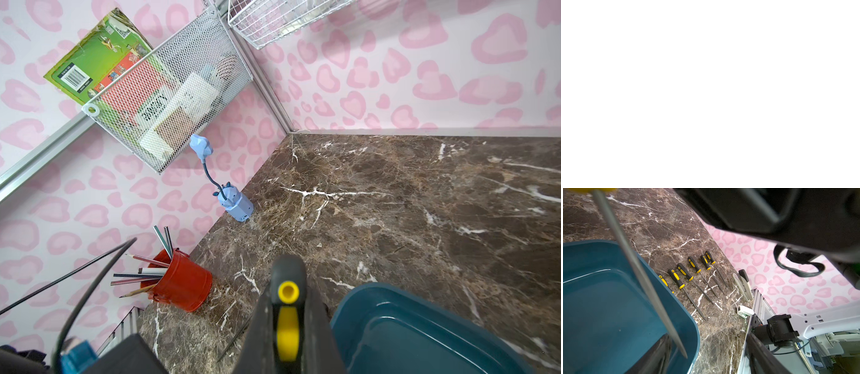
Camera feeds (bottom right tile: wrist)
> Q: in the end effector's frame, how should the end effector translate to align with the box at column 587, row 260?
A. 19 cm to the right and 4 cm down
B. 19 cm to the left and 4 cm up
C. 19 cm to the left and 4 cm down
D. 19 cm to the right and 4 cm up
B
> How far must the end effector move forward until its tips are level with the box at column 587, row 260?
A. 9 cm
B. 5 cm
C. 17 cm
A
